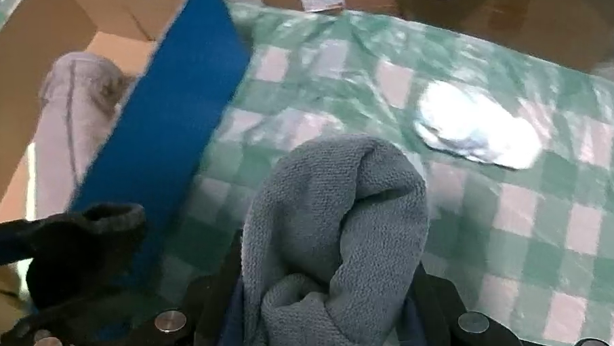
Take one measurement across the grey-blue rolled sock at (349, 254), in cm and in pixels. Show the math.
True size ≈ 4.4 cm
Endpoints: (238, 253), (422, 255)
Size in the image = sqrt((422 - 238)^2 + (255 - 253)^2) = 184 px
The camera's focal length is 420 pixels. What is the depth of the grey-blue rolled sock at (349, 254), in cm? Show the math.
Distance from the camera = focal length * true size / size in the image = 420 * 4.4 / 184 = 10.0 cm
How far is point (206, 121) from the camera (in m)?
0.325
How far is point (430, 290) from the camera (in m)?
0.092
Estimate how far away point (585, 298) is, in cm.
24.5
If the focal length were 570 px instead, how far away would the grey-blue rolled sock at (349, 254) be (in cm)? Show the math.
Distance from the camera = focal length * true size / size in the image = 570 * 4.4 / 184 = 13.6 cm
